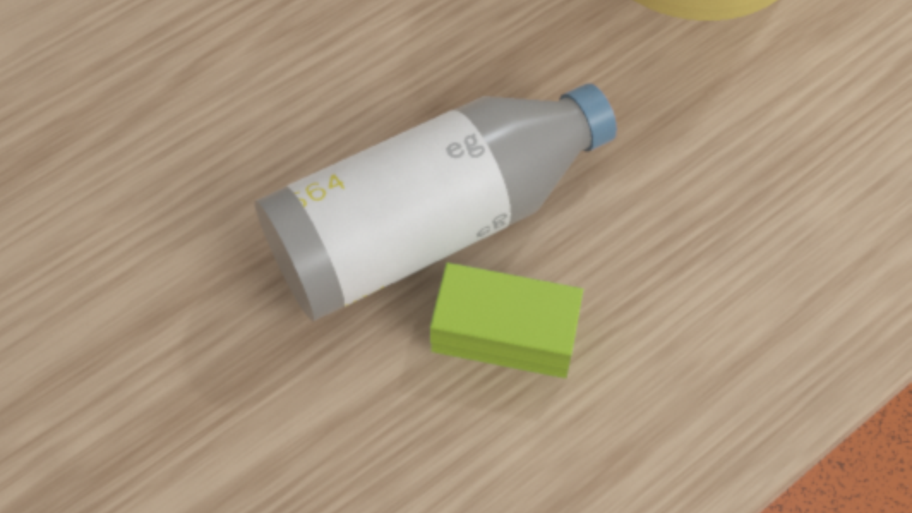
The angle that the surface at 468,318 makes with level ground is 0°.
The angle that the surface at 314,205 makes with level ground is 3°.
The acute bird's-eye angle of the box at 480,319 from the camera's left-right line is 12°.
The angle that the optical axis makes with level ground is 60°.
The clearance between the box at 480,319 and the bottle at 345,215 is 4 mm.
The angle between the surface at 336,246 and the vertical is 52°.
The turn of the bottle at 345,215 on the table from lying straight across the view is 30°.
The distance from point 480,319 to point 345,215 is 74 mm.
